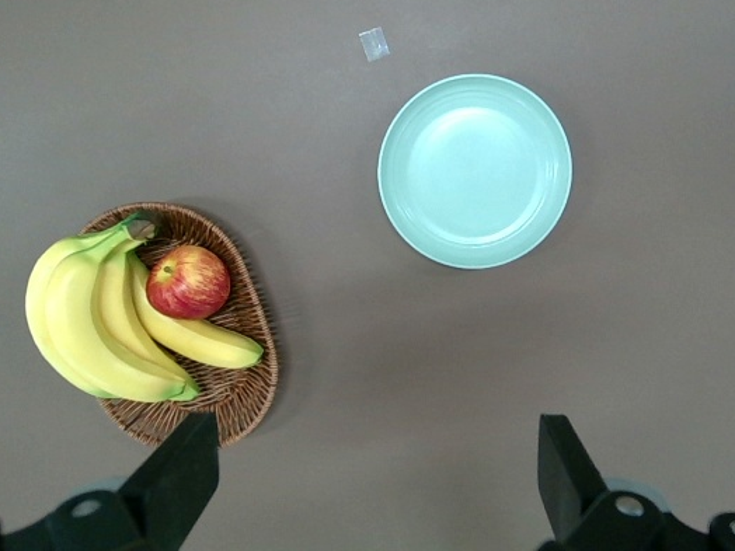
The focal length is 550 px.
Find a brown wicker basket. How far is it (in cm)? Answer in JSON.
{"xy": [239, 396], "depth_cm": 59.2}
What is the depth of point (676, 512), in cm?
62.7
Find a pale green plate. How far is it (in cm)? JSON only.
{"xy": [476, 157], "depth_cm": 57.1}
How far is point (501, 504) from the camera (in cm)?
62.7
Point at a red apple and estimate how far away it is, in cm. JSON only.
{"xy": [190, 283], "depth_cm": 52.4}
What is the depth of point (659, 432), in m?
0.614
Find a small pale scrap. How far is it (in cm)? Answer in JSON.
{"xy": [373, 38], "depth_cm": 55.7}
